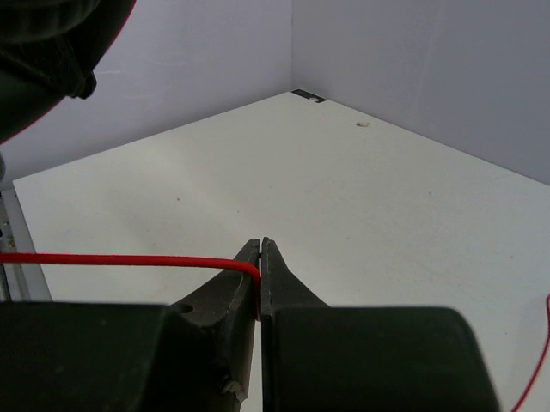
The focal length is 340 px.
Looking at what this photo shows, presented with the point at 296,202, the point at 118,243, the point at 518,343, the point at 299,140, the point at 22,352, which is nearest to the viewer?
the point at 22,352

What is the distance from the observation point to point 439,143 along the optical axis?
672 mm

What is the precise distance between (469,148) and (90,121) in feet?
2.44

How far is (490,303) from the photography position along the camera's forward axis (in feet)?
1.25

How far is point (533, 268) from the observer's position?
1.372ft

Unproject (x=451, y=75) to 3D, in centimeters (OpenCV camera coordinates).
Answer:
(32.1, -24.8, 60.6)

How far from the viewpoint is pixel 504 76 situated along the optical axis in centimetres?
54.4

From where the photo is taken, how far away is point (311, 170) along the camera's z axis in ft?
1.99

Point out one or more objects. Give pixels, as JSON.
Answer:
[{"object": "cable", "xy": [128, 258]}]

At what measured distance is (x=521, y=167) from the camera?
576 mm

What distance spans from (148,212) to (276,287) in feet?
1.57

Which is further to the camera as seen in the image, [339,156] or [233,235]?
[339,156]

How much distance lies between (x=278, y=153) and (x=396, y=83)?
0.965 ft

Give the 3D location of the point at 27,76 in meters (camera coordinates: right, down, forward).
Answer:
(-0.125, -0.068, 0.168)

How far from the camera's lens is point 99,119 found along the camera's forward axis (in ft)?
2.22

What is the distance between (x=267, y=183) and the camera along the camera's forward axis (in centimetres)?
58.0

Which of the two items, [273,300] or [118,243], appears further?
[118,243]

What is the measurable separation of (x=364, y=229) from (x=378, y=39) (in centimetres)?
44.4
